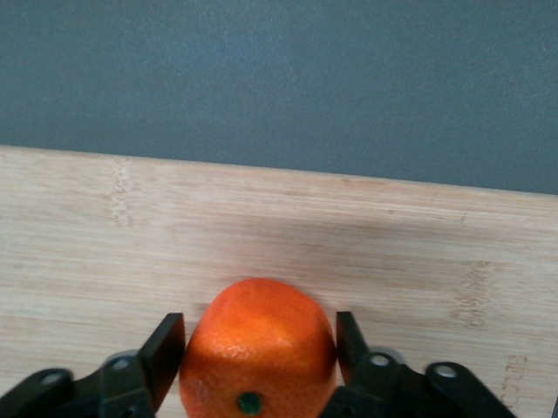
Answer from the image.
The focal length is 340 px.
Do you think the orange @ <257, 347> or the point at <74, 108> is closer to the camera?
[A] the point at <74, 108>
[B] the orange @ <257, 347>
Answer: [B] the orange @ <257, 347>
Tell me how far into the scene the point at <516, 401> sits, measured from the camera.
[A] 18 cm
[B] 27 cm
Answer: [A] 18 cm
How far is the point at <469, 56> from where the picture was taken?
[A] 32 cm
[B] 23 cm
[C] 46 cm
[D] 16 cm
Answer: [D] 16 cm
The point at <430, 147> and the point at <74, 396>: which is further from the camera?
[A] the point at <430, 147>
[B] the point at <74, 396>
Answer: [A] the point at <430, 147>
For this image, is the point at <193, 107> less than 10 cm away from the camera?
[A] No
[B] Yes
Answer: [A] No
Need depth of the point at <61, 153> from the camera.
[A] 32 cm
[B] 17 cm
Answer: [B] 17 cm
